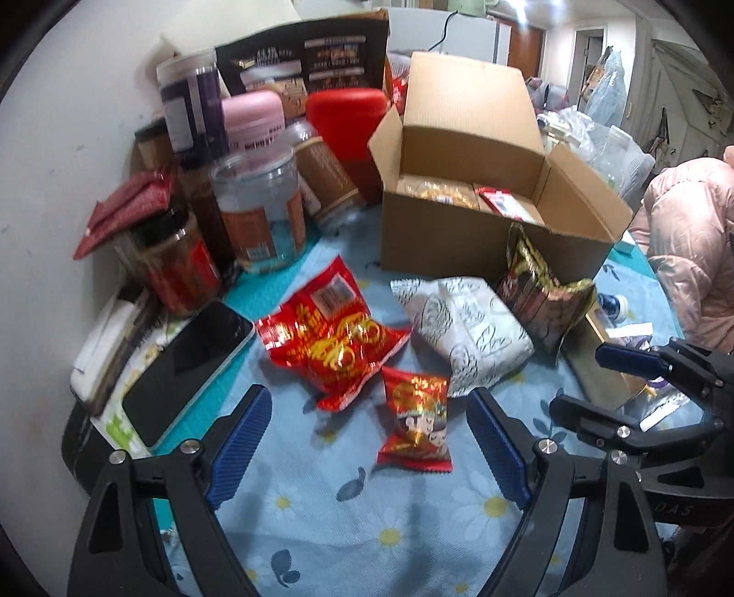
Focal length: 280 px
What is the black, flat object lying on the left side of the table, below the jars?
It is a smartphone with its screen off.
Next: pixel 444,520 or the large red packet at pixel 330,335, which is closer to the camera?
Pixel 444,520 is nearer.
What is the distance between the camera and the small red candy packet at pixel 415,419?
Looks like 15.5 centimeters.
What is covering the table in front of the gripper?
The table is covered with a light blue cloth that has a pattern of daisies and dark leaves.
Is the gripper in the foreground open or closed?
The gripper is open, with its two fingers spread apart.
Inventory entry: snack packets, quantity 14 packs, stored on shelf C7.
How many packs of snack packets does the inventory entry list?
The inventory entry lists 14 packs of snack packets.
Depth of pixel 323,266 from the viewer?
27.1 centimeters, roughly.
